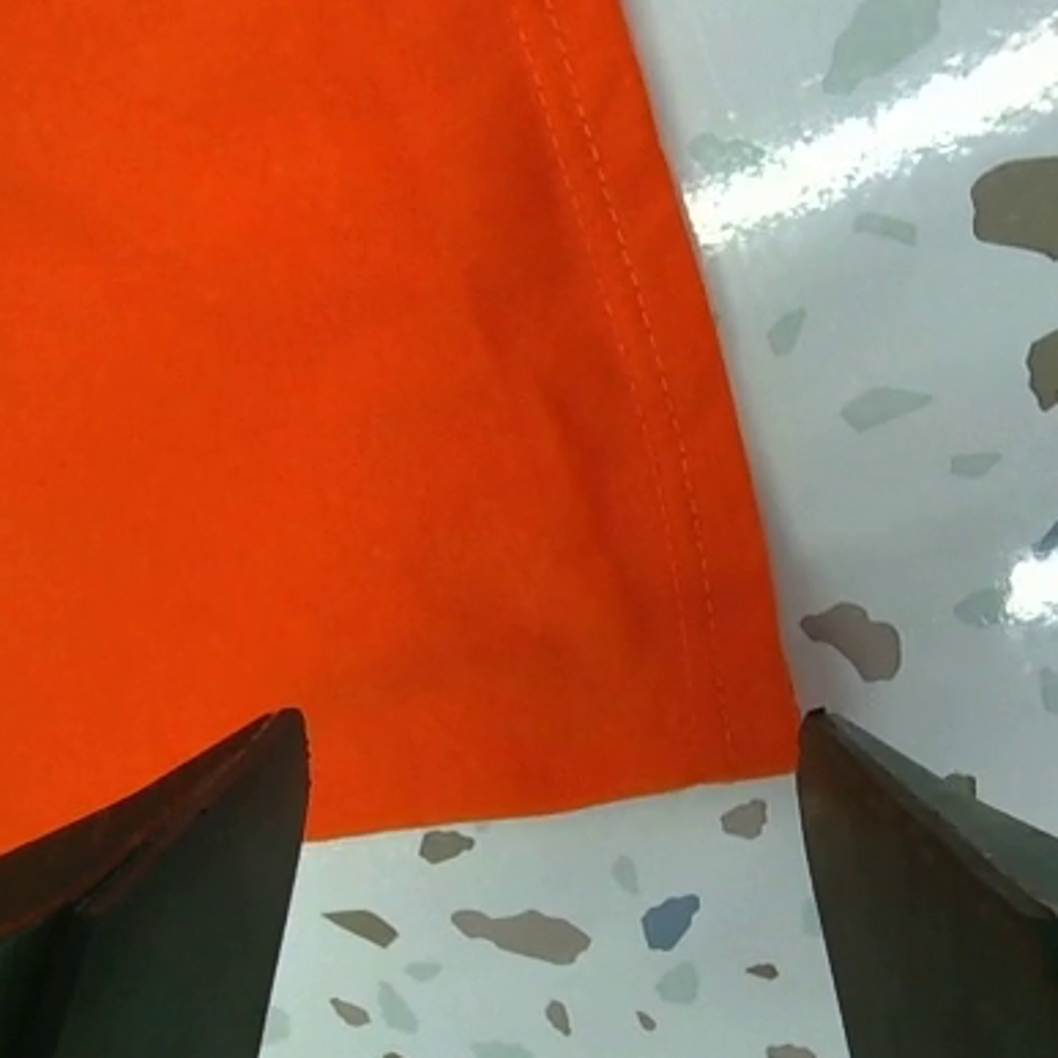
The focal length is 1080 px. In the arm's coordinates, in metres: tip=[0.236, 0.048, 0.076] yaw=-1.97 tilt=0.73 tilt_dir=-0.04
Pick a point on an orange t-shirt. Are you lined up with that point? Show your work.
Orange t-shirt: pixel (190, 337)
Spot straight below the gripper: (655, 636)
Gap right in the image ≈ -0.098 m
Gap up in the image ≈ 0.058 m
Image right, in the arm's axes = (cos(yaw), sin(yaw)) = (cos(-1.97), sin(-1.97)) = (-0.389, -0.921)
Image up, in the arm's axes = (-sin(yaw), cos(yaw)) = (0.921, -0.389)
Move = gap right × image right + gap up × image up = -0.098 × (-0.389, -0.921) + 0.058 × (0.921, -0.389) = (0.092, 0.068) m
Goal = tip + move = (0.236, 0.048) + (0.092, 0.068) = (0.328, 0.116) m
Distance to move = √(0.092² + 0.068²) = 0.114 m
Lined up (within 0.02 m)? 0.114 ≥ 0.02, so no
